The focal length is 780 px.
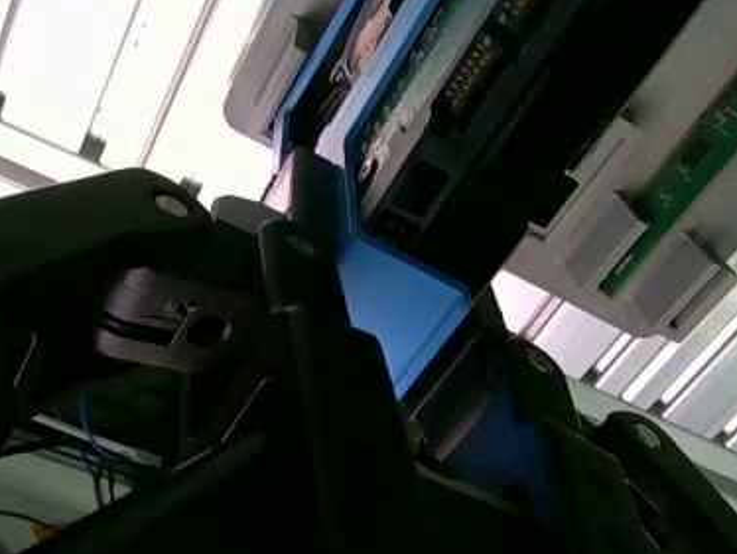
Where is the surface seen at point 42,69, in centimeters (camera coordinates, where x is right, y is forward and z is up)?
(-12.0, 28.0, 7.6)

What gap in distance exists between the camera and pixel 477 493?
0.09 meters

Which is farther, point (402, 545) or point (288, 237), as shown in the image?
point (288, 237)

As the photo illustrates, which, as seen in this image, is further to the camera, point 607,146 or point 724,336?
point 724,336

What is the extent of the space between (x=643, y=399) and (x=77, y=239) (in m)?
0.33

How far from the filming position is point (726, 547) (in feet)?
0.34

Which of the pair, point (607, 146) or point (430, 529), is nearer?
point (430, 529)

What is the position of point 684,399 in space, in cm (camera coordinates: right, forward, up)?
(14.6, 37.0, -5.7)

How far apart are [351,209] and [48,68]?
19.6 centimetres

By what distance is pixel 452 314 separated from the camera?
13.2 cm

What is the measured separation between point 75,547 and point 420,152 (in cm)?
8.3

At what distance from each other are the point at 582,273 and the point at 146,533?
0.872ft

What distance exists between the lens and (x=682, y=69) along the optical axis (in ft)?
0.94

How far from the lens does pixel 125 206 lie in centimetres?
10.1

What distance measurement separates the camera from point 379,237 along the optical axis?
0.426 ft

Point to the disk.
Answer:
(469, 38)

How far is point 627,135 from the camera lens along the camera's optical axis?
289mm

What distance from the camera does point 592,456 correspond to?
101 mm
